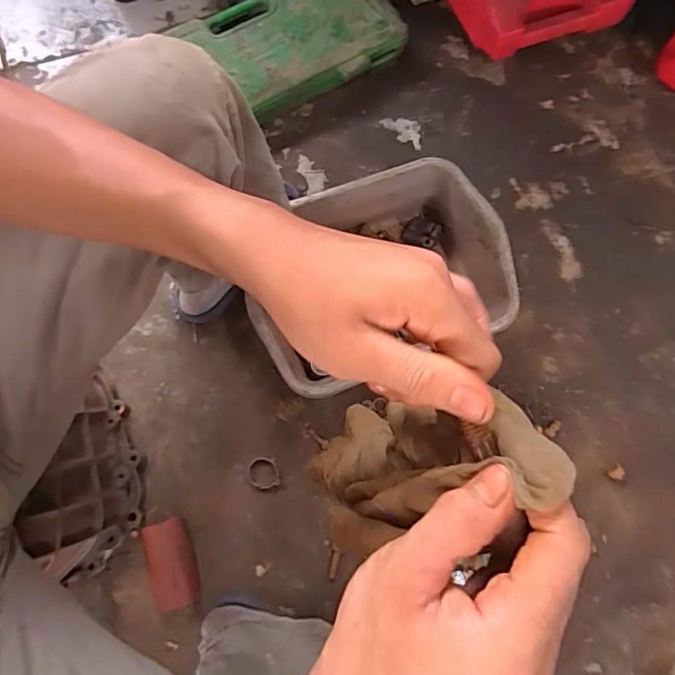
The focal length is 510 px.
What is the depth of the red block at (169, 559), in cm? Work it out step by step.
Opposite edges: (162, 520), (182, 610)
Actual size: about 12.1 cm
Size in the image = sqrt((182 - 162)^2 + (610 - 520)^2) = 92 px
Distance from the camera = focal length * actual size / size in the image = 510 * 12.1 / 92 = 67.1 cm
